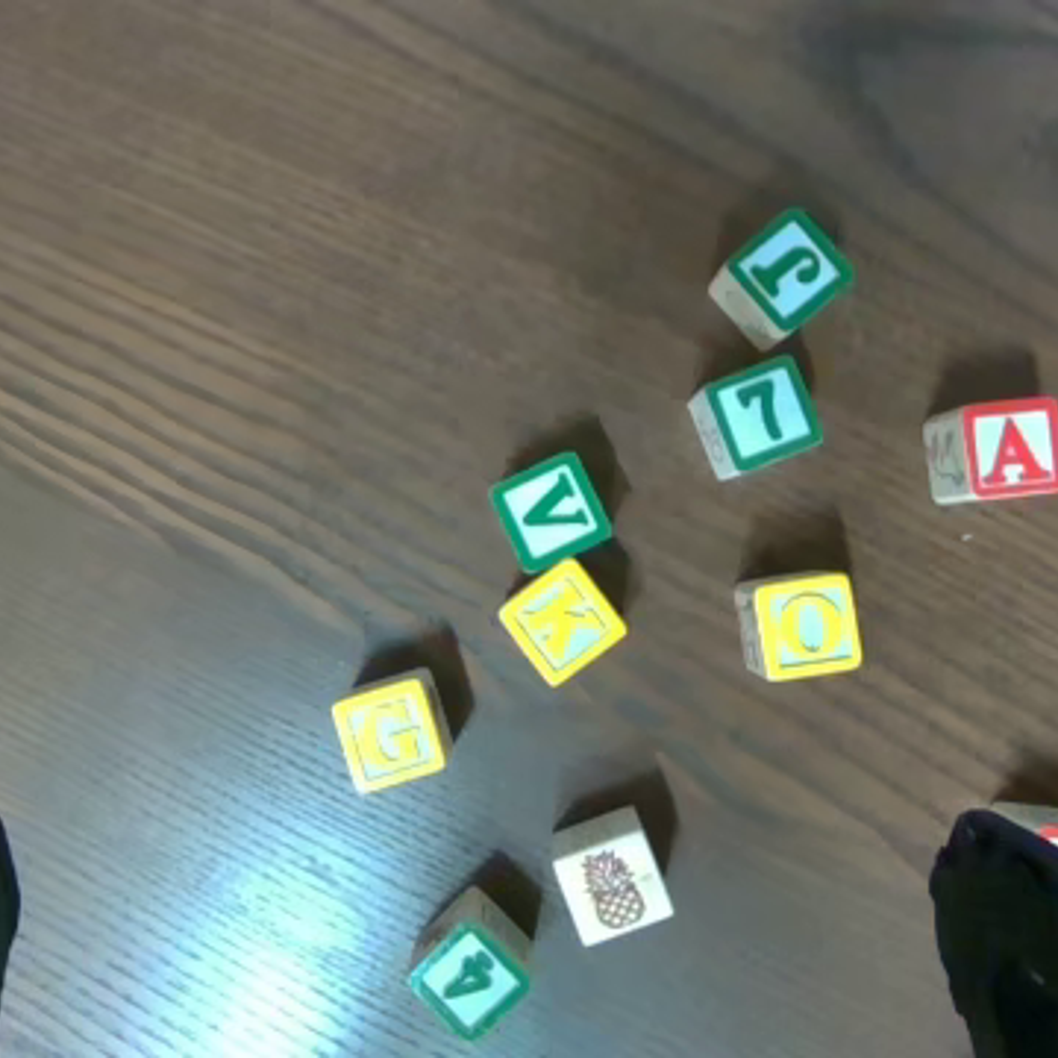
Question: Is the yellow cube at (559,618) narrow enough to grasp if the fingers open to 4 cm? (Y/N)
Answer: Y

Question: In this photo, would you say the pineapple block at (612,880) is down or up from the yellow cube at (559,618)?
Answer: down

